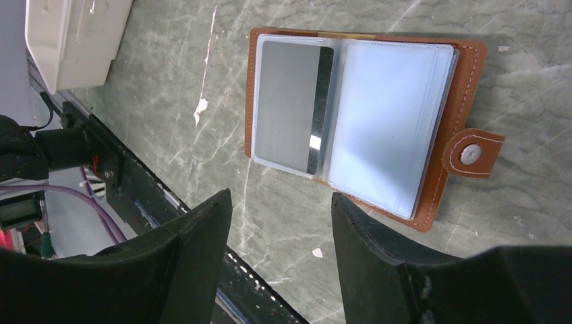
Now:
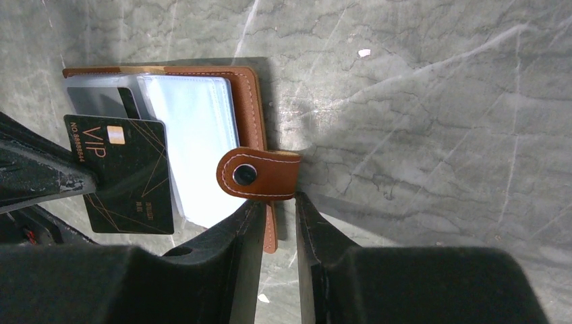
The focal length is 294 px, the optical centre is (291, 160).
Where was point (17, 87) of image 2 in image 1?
[155, 26]
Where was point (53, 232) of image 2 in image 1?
[120, 161]
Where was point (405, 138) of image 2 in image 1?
[516, 121]
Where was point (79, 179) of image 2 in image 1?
moved
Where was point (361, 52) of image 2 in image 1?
[500, 48]
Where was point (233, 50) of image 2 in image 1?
[386, 28]
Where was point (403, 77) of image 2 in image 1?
[530, 72]
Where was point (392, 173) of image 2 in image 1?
hidden
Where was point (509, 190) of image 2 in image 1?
out of view
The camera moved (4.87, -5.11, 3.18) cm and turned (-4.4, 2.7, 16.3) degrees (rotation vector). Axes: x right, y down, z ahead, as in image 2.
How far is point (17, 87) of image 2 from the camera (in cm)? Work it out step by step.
Match in image 1: (155, 26)
Lens distortion: small
Corrected for the turn = (155, 26) rotated by (4.4, -2.7, -16.3) degrees = (95, 43)
Parallax in x = 95 - 17 = 78 px
Pixels from centre = 95 - 291 = -196 px
Depth = (focal length · move right - pixels from centre · move ahead) / parallax = (294 · 4.87 - (-196) · 3.18) / 78 = (1431.78 - (-623.28)) / 78 = 2055.06 / 78 = 26.3 cm
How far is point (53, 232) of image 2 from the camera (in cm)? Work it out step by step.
Match in image 1: (120, 161)
Lens distortion: small
Corrected for the turn = (120, 161) rotated by (4.4, -2.7, -16.3) degrees = (106, 190)
Parallax in x = 106 - 53 = 53 px
Pixels from centre = 106 - 291 = -185 px
Depth = (focal length · move right - pixels from centre · move ahead) / parallax = (294 · 4.87 - (-185) · 3.18) / 53 = (1431.78 - (-588.3)) / 53 = 2020.08 / 53 = 38.1 cm
